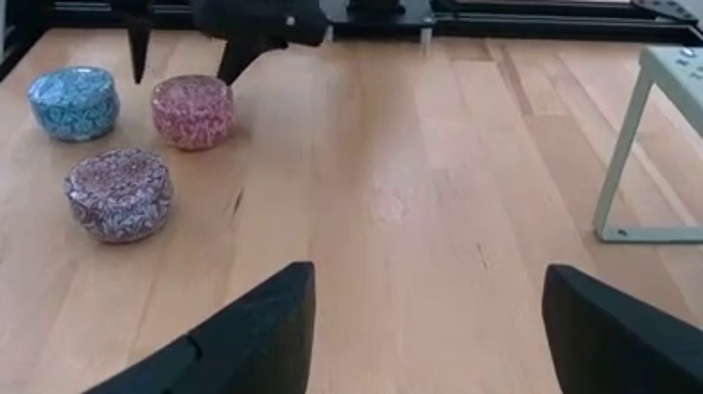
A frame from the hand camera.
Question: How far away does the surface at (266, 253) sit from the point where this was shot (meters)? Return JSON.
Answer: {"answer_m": 0.381}

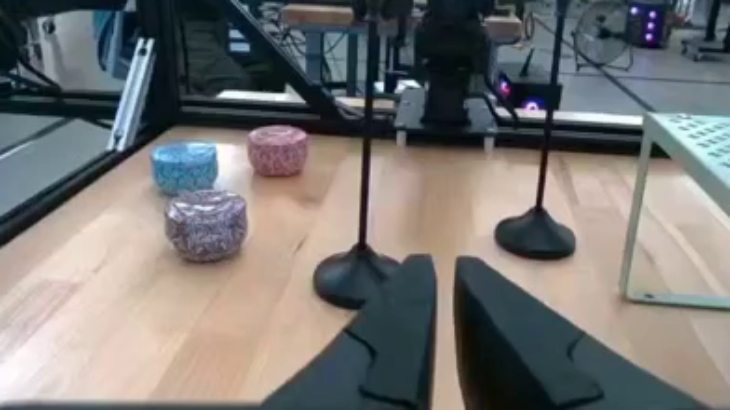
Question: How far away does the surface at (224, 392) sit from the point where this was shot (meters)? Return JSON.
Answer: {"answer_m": 0.345}

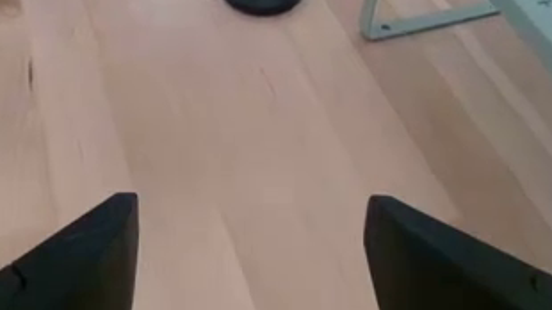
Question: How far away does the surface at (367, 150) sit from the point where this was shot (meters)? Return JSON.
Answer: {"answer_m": 0.396}

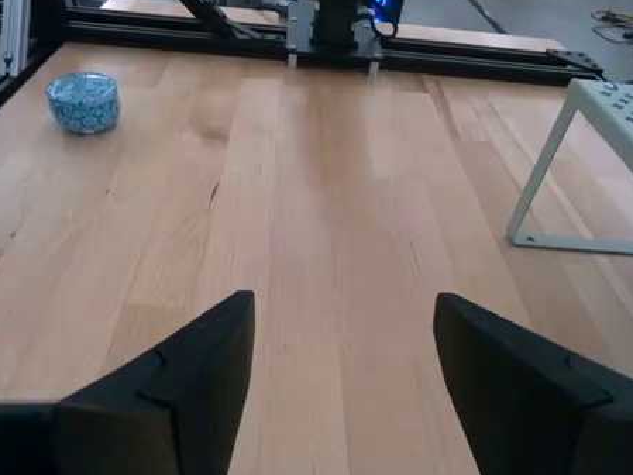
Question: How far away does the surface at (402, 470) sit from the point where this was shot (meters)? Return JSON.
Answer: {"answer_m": 0.244}

